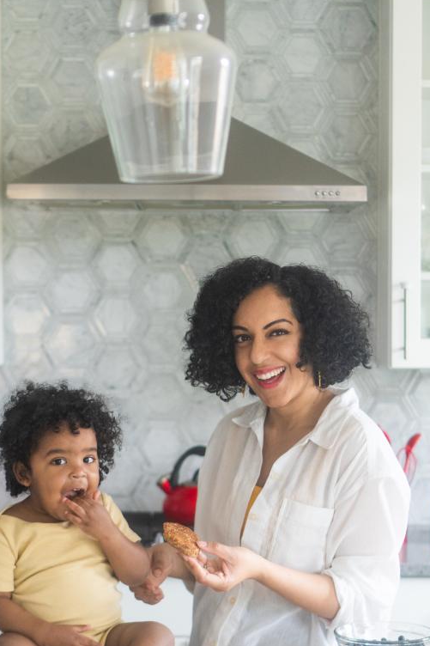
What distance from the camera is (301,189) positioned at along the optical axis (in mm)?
2921

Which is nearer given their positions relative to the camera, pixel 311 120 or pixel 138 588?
pixel 138 588

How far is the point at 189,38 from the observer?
43.4 inches

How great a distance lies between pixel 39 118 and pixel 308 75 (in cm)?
85

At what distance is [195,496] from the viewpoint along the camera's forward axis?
9.91 feet

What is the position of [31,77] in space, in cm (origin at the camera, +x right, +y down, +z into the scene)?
(-57, -76, 341)

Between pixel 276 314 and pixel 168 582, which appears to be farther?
pixel 168 582

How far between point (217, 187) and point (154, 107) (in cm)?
181

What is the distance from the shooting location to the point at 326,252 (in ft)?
11.1

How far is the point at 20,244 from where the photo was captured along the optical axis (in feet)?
11.2

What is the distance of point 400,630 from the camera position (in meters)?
1.63

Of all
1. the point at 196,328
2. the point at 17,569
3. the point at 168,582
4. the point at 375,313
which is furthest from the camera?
the point at 375,313

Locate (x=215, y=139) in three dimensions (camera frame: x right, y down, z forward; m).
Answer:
(0.00, -0.19, 1.14)

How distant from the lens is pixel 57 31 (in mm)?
3414

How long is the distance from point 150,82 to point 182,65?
36 mm

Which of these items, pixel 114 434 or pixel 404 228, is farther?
pixel 404 228

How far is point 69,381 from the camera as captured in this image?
11.2 ft

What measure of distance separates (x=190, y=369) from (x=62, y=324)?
49.4 inches

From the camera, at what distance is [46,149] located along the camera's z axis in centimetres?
340

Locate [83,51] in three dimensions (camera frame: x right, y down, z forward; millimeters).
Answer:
(-409, -843, 3413)

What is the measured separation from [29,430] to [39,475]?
0.09 m

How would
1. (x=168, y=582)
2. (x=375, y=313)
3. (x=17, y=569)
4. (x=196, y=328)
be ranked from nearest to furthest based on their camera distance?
(x=17, y=569)
(x=196, y=328)
(x=168, y=582)
(x=375, y=313)

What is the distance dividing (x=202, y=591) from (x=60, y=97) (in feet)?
6.13
